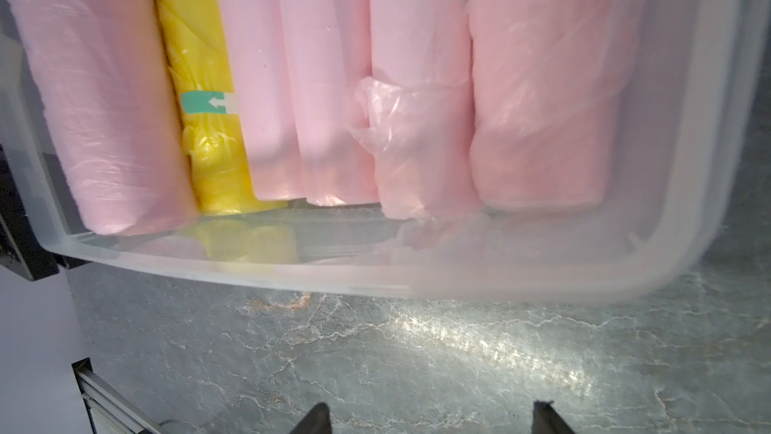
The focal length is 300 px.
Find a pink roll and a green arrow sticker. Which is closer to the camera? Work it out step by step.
Pink roll: pixel (555, 43), depth ≈ 7.9 cm
Green arrow sticker: pixel (196, 100), depth ≈ 15.3 cm
Compare the depths: 7.9 < 15.3
Closer: pink roll
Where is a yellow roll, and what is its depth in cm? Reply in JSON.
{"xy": [190, 17], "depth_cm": 14.5}
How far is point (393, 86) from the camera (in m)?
0.10
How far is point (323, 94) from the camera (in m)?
0.12
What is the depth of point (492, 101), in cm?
9.2
